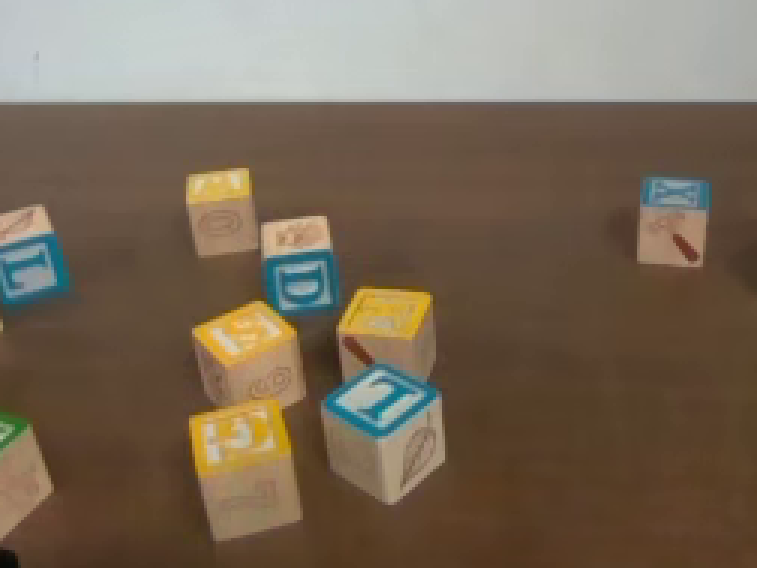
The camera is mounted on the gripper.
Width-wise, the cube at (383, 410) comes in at 0.044 m.
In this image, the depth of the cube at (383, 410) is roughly 0.325 m.
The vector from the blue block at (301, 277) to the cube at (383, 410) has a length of 0.113 m.
